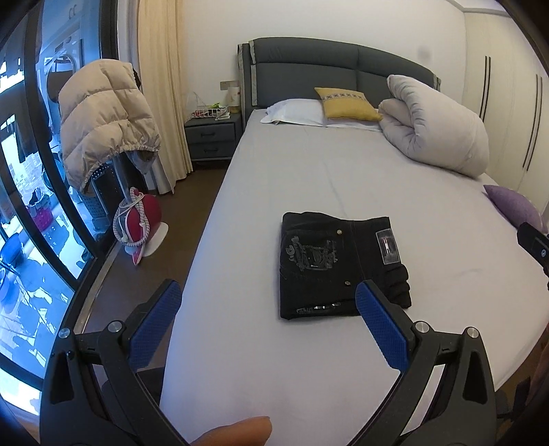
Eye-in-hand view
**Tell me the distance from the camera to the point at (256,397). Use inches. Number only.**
8.0

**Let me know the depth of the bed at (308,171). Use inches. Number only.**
26.6

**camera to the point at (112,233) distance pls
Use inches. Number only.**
47.4

